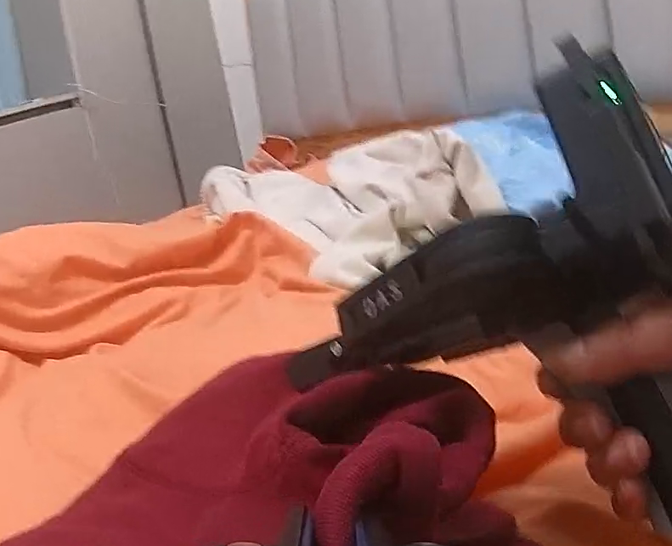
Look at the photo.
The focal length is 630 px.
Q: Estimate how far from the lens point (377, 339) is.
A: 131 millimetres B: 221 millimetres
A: B
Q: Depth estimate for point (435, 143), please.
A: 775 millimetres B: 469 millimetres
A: A
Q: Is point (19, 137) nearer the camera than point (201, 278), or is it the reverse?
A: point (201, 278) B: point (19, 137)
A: A
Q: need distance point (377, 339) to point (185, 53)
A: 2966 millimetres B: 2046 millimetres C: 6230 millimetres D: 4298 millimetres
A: B
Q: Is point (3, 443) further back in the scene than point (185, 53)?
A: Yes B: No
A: B
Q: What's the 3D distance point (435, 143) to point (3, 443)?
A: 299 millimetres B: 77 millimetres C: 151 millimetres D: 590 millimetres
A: D
